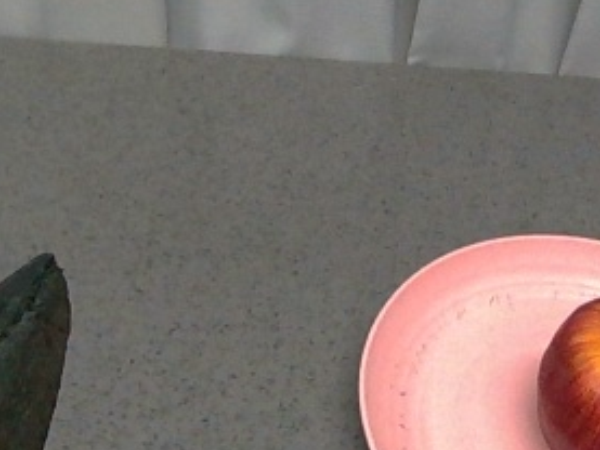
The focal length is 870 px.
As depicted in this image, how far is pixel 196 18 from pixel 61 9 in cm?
11.1

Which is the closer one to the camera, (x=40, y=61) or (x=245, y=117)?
(x=245, y=117)

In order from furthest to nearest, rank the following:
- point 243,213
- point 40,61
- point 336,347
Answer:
point 40,61
point 243,213
point 336,347

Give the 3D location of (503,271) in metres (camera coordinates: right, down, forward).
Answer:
(0.116, 0.026, 0.491)

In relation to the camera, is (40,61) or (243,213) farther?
(40,61)

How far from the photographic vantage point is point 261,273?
512 millimetres

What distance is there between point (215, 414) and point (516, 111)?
1.168ft

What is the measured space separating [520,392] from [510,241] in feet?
0.306

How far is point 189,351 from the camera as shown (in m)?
0.465

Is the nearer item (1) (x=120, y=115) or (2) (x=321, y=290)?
(2) (x=321, y=290)

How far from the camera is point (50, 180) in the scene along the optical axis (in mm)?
575

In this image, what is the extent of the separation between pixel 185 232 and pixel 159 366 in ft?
0.351

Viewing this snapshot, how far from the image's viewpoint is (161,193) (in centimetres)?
56.8

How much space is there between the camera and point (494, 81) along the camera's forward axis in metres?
0.695

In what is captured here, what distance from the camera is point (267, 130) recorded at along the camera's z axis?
0.628 metres

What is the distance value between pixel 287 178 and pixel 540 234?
17.0cm

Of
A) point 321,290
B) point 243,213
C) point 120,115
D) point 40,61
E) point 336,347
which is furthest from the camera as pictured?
point 40,61

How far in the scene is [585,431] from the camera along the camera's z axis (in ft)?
1.202

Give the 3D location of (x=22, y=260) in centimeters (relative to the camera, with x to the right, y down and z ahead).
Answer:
(-16.1, 2.0, 51.6)

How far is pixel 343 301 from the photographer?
497mm

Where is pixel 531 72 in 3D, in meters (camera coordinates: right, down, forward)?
(0.196, -0.129, 0.715)

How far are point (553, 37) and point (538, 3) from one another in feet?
0.116

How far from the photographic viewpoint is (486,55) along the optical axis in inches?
27.65
